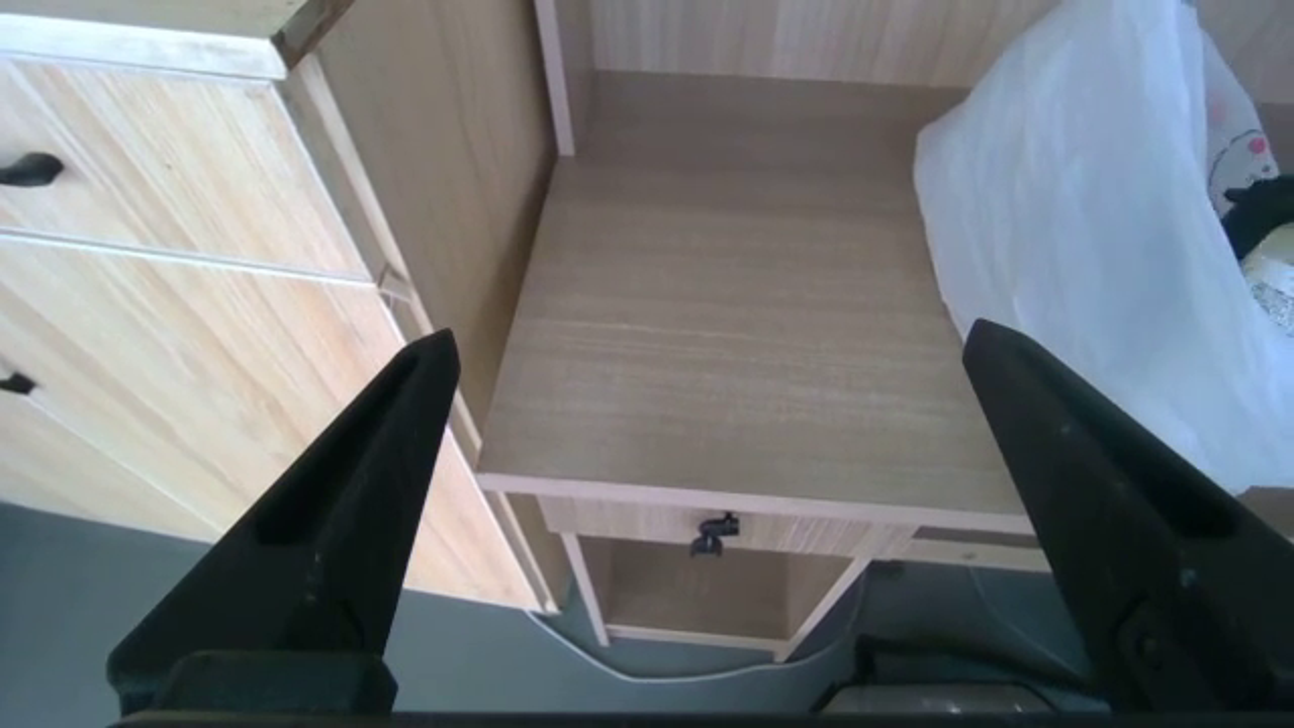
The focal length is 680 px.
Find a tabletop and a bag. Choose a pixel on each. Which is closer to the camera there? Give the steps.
Tabletop: at (688, 203), depth ~ 58.8 cm
Bag: at (1094, 203), depth ~ 37.7 cm
Depths: 37.7 < 58.8
Answer: bag
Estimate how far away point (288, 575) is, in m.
0.077
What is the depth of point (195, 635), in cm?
7.1
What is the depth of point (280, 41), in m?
0.272
